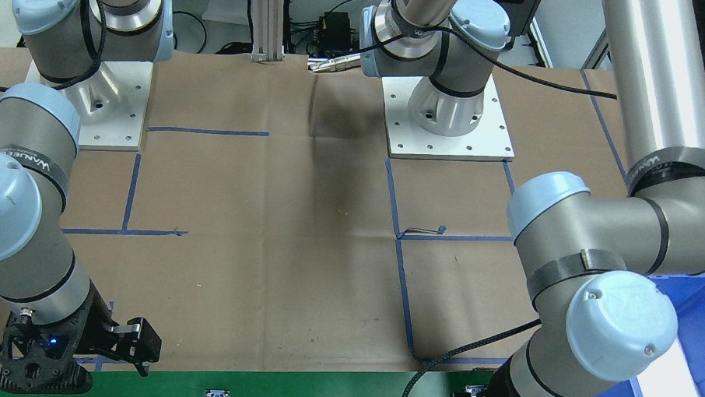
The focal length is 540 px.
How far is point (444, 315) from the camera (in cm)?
90.9
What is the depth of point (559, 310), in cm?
45.2
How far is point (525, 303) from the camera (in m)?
0.932
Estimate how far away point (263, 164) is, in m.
1.053
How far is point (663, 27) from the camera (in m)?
0.514
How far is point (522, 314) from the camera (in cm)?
91.9
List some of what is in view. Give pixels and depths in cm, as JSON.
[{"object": "aluminium frame post", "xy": [268, 12], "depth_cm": 108.8}]
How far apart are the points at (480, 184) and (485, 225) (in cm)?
9.6
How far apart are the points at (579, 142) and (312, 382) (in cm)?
79.6
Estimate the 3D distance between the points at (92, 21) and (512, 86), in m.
0.871
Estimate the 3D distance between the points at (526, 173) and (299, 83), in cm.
50.4
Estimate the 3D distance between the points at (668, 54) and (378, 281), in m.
0.525
